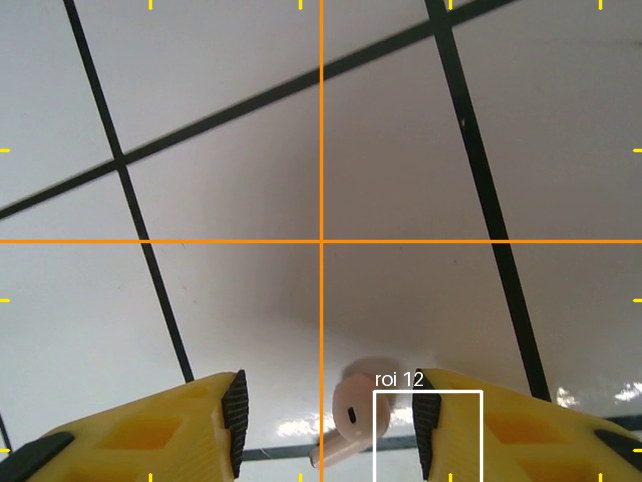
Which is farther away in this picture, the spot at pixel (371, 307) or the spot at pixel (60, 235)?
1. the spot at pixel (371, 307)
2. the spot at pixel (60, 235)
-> 2. the spot at pixel (60, 235)
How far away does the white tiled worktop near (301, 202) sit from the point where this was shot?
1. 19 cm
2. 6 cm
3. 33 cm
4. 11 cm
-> 4. 11 cm
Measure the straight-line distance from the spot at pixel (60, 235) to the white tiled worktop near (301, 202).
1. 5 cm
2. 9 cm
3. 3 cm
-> 2. 9 cm
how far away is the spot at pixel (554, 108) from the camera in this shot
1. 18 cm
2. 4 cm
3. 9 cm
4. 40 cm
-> 3. 9 cm
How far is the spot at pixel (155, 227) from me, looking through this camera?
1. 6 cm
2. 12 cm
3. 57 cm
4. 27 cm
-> 2. 12 cm
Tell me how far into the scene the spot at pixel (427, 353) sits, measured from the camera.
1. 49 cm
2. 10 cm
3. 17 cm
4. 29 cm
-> 2. 10 cm
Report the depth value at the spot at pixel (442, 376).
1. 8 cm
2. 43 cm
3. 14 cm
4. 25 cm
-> 1. 8 cm
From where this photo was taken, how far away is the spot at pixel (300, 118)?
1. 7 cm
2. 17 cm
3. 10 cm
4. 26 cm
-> 3. 10 cm
